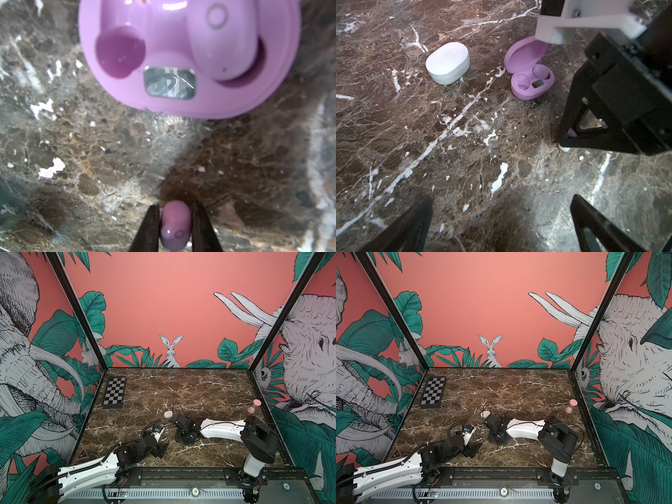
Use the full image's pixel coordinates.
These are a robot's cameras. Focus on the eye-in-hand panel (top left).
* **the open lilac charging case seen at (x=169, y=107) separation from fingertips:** 63 millimeters.
